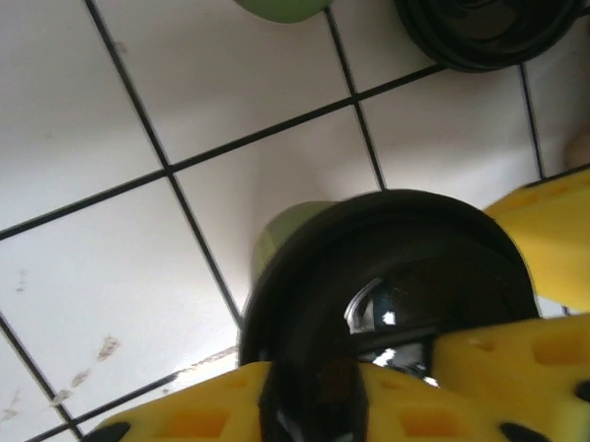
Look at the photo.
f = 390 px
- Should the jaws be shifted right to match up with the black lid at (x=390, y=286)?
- Yes
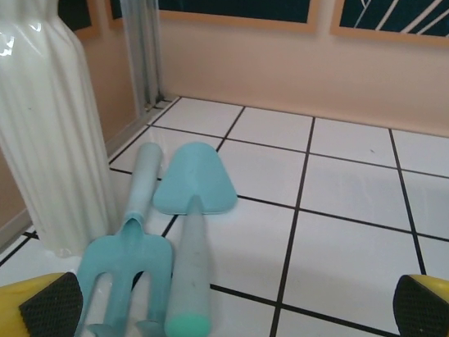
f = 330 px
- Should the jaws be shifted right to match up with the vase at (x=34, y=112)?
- No
